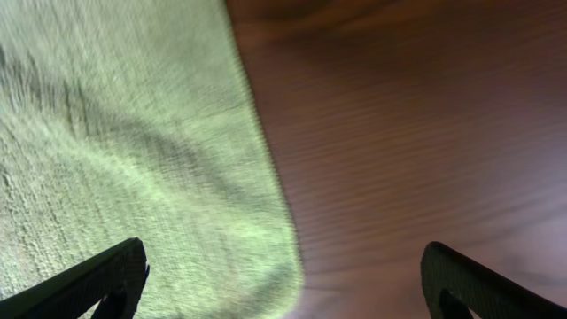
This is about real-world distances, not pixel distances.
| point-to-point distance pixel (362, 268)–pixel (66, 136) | 9 inches. |
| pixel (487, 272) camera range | 3 inches. |
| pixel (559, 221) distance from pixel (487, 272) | 8 inches. |
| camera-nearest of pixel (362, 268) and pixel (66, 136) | Pixel (66, 136). |
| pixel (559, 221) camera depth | 8 inches. |
